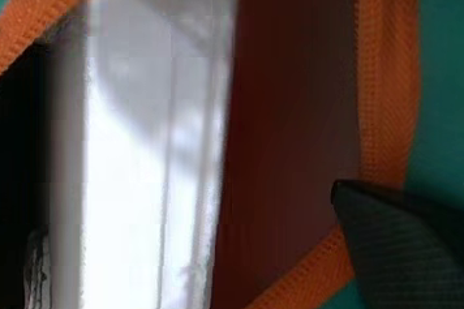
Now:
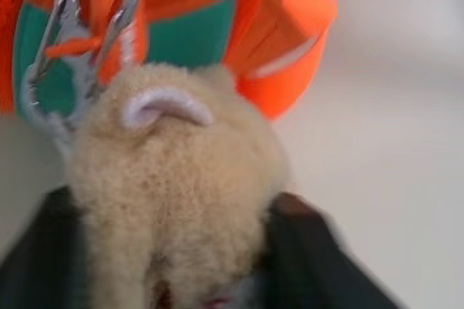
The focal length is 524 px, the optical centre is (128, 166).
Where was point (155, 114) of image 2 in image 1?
out of view
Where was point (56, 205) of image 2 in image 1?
on the gripper
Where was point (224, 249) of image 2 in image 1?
out of view
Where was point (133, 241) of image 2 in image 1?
out of view
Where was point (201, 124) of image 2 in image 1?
out of view
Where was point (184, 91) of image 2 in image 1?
out of view
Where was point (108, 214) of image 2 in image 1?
out of view
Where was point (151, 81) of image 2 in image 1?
out of view
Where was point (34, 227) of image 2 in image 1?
on the gripper
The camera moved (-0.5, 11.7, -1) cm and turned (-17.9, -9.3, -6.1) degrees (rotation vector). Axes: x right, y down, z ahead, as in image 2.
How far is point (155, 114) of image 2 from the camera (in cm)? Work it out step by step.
Match in image 1: out of view, so can't triangulate
Depth ≈ 8.1 cm
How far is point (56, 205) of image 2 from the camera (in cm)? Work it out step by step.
Match in image 1: it moves with the camera, so can't triangulate
Depth ≈ 8.3 cm
